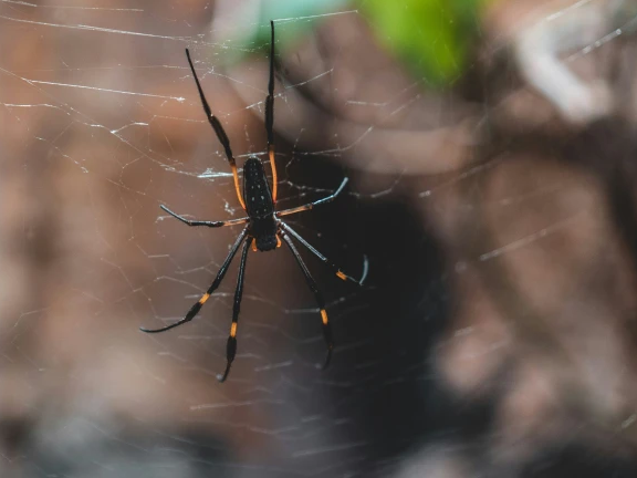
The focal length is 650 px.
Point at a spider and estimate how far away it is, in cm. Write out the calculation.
Position in the image: (259, 224)
Endpoints: (226, 376), (272, 21)
Size in pixels = √((272 - 226)² + (376 - 21)²) = 358 px
Real size ≈ 9.5 cm
Depth = focal length · real size / size in pixels = 650 · 9.5 / 358 = 17.2 cm
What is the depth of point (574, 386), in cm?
22.8
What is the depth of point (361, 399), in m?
0.227
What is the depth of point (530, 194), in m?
0.233
